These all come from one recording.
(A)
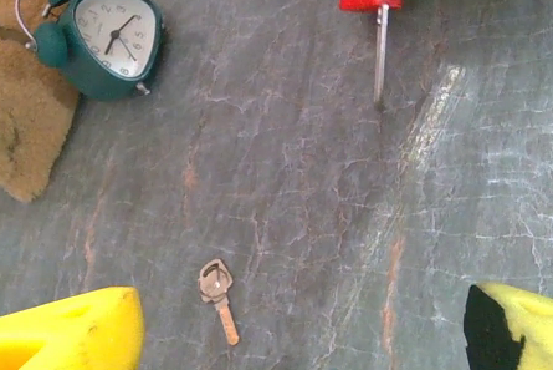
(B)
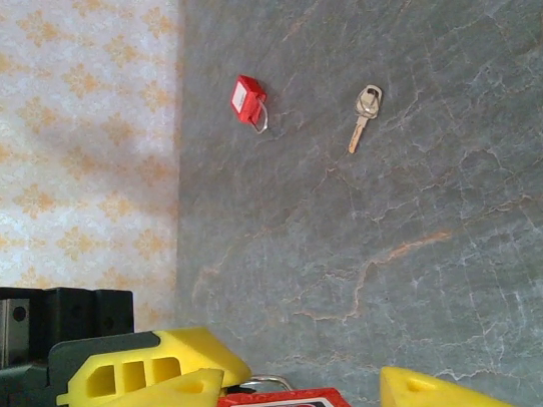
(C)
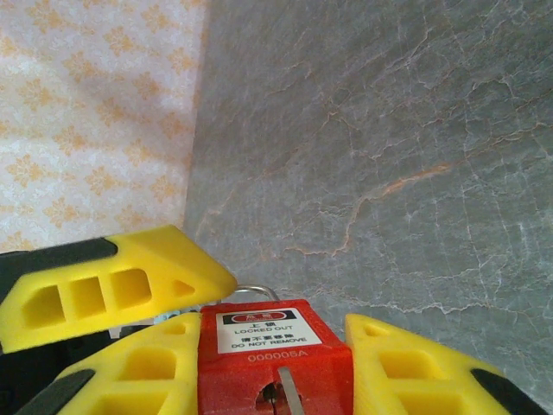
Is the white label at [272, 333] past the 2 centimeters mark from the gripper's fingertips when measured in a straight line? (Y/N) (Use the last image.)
N
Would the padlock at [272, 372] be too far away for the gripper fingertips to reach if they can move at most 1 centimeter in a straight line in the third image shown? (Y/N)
Y
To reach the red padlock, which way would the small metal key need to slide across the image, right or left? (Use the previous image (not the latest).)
left
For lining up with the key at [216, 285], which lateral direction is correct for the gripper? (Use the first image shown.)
left
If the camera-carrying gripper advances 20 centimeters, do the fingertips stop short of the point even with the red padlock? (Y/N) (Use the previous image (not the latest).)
Y
